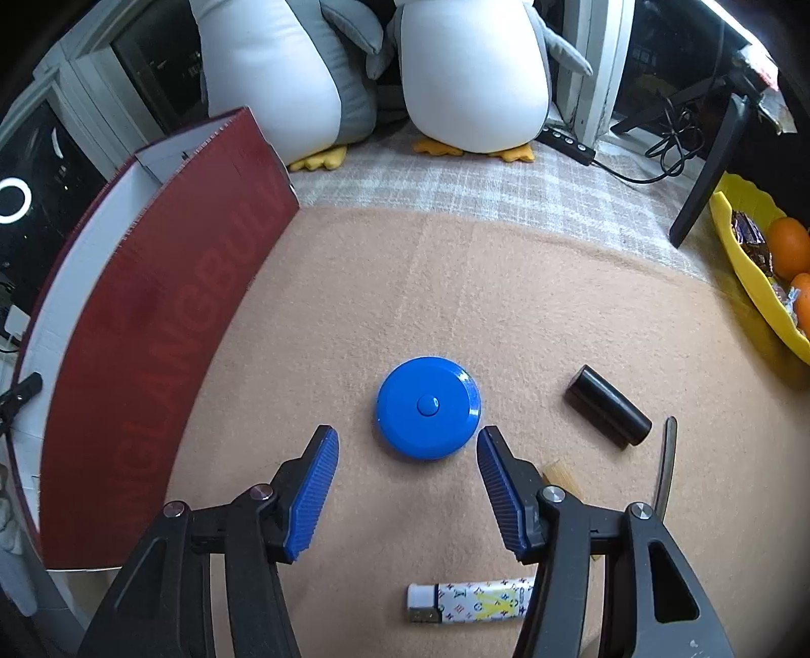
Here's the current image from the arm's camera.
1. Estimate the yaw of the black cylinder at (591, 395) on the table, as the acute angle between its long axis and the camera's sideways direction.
44°.
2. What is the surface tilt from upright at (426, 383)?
89°.
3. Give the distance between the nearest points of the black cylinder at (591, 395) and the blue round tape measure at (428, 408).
2 inches.
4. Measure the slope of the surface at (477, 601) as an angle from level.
5°.
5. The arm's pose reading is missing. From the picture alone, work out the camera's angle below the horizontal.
63°.
